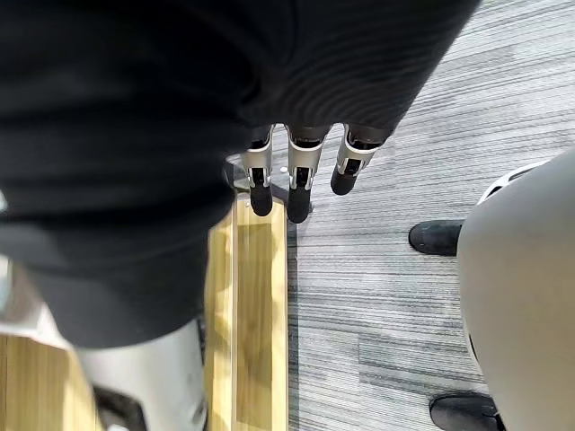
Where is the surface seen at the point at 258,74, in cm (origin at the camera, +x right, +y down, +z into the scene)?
(-0.4, -3.1, 5.5)

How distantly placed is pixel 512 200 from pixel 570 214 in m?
0.048

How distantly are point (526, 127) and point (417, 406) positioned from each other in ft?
1.711

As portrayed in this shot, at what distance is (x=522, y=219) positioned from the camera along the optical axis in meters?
0.150

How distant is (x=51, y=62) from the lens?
3.2 cm

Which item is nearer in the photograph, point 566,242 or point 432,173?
point 566,242

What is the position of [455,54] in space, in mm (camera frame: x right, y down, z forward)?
(328, -324, 500)

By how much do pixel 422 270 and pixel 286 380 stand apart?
32.9cm

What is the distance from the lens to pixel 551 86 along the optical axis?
43.1 centimetres

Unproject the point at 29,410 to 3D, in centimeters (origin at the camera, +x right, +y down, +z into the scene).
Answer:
(-27.2, 19.8, 28.5)

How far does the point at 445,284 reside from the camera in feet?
1.589

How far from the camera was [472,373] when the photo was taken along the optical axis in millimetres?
458

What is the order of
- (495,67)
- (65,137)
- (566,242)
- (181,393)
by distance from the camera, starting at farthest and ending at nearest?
1. (495,67)
2. (566,242)
3. (181,393)
4. (65,137)

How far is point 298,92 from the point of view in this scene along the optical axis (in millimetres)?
65

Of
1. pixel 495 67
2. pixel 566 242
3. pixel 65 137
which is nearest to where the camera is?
pixel 65 137

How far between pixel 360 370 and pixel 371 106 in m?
0.579

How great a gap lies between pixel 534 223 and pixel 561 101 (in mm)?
473

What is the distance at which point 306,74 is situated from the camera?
0.060m

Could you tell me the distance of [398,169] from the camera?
0.531 m

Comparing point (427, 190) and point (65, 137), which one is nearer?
point (65, 137)

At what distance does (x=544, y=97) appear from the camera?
43.6cm

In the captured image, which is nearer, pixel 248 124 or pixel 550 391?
pixel 248 124

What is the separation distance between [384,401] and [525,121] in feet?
1.830
